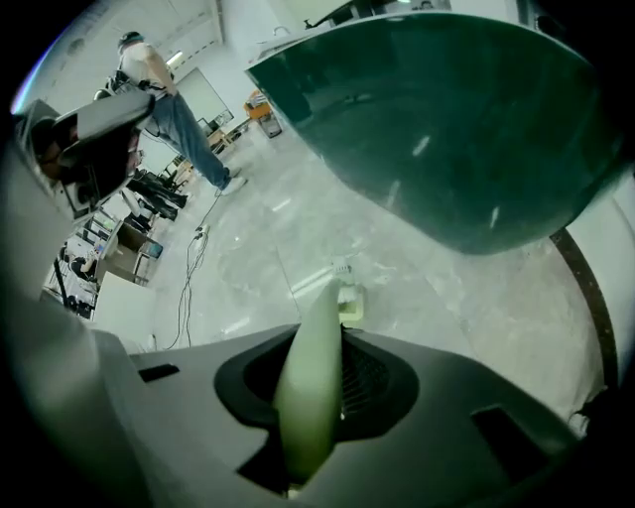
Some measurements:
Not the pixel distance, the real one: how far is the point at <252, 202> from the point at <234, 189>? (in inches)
15.6 inches
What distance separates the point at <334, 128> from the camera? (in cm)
32.9 centimetres
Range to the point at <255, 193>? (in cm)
97.6 centimetres
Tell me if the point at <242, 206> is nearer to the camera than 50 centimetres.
No
